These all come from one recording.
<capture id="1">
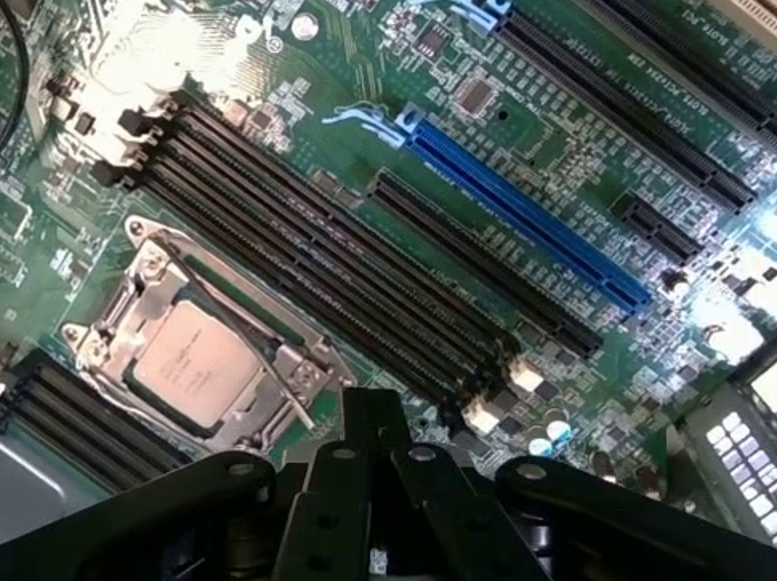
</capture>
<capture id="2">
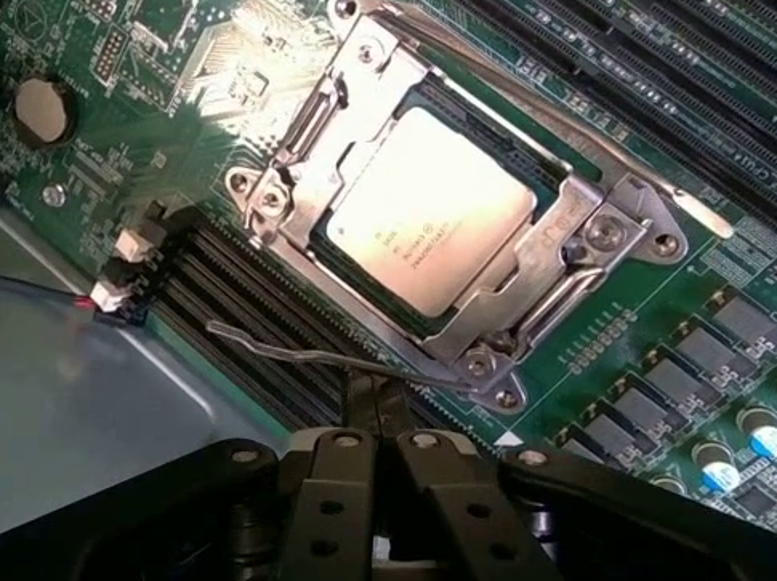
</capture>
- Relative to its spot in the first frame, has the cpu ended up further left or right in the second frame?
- right
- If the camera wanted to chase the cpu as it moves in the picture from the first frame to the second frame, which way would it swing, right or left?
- right
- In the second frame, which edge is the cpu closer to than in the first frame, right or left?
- right
